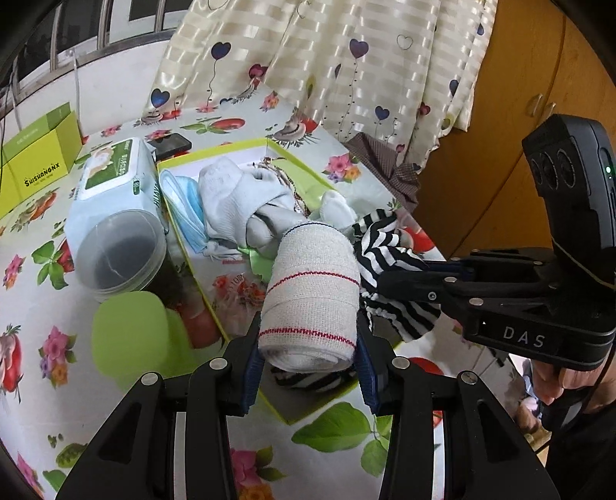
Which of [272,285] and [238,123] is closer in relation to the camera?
[272,285]

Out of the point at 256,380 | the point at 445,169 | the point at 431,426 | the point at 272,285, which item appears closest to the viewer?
the point at 431,426

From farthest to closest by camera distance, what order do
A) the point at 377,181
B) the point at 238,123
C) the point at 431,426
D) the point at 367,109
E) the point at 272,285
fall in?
the point at 367,109 → the point at 238,123 → the point at 377,181 → the point at 272,285 → the point at 431,426

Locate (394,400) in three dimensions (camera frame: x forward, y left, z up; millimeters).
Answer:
(63, -29, -47)

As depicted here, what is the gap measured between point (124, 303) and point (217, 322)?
0.057m

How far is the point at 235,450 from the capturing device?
0.350 ft

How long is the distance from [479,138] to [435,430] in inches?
35.46

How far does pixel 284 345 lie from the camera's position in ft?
0.274

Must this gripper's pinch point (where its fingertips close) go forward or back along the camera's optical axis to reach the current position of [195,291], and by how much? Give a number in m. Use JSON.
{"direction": "forward", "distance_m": 0.040}

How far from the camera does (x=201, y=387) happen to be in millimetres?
62

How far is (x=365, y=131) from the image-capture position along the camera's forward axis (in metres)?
0.694

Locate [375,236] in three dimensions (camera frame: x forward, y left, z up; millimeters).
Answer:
(145, -44, 14)

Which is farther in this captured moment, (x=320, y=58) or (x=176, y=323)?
(x=320, y=58)

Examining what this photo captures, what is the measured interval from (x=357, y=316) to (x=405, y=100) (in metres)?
0.753

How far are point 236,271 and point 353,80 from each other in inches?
27.53

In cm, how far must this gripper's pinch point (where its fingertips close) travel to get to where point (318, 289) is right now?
4.0

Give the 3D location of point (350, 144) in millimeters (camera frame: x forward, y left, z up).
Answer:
(614, -125, 326)

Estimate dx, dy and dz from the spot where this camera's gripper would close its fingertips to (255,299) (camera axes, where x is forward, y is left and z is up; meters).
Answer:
(0.017, 0.032, 0.009)

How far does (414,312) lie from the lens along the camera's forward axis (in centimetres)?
14.1

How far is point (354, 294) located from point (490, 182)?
2.862ft

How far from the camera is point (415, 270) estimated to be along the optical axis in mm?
133

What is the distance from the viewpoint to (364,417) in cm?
13.4

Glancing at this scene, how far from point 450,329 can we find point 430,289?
0.377 ft

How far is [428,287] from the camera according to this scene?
118 mm

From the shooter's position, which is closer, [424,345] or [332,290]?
[332,290]

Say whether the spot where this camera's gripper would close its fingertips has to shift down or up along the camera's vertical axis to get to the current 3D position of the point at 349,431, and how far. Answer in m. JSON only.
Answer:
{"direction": "down", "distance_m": 0.082}

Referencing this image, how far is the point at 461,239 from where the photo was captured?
807 millimetres
